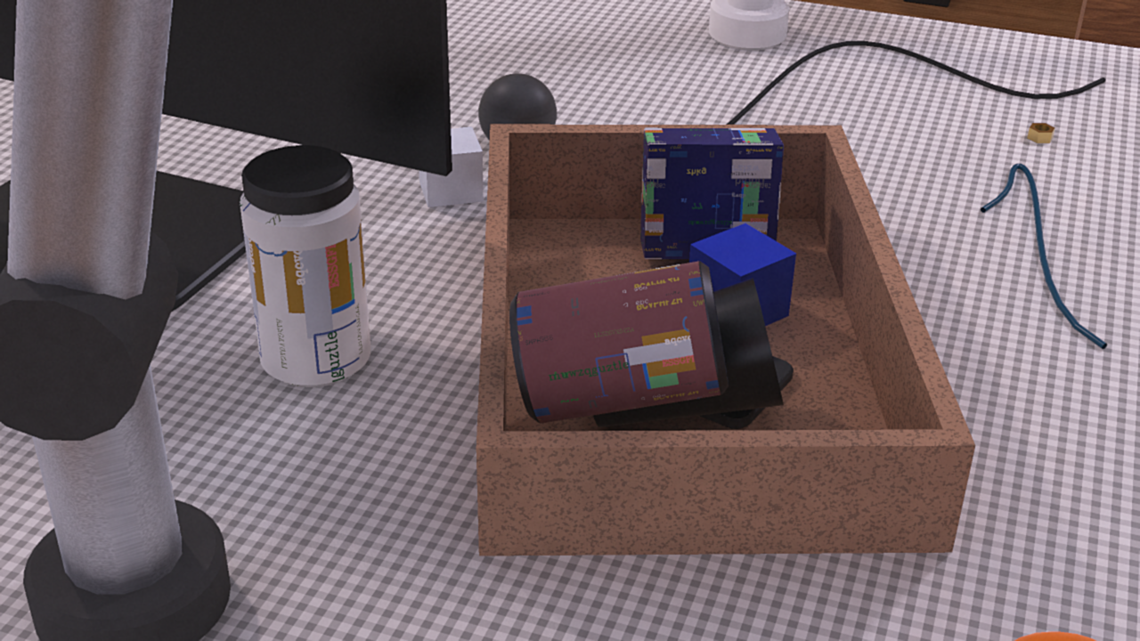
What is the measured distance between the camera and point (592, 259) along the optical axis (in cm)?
103.9

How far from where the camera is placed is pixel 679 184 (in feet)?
3.30

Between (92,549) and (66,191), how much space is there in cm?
19.6

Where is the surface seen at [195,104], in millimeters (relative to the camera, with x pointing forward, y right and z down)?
(960, -250, -144)

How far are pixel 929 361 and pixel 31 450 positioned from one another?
52.6cm

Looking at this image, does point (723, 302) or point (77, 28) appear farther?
point (723, 302)

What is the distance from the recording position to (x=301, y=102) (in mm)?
924

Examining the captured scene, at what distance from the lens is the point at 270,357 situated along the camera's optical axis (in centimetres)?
90.0

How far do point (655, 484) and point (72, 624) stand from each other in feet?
0.98

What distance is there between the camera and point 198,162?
1162 mm

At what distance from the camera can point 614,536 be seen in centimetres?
77.8

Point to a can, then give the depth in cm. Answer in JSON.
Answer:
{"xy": [617, 343], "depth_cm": 75.7}

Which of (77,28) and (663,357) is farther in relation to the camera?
(663,357)

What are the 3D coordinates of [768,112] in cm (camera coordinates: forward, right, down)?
(125.6, 17.3, -18.2)

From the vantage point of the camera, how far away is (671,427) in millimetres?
876

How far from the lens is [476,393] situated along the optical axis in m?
0.91

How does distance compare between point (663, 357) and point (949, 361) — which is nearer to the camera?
point (663, 357)

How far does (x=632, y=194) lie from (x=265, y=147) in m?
0.32
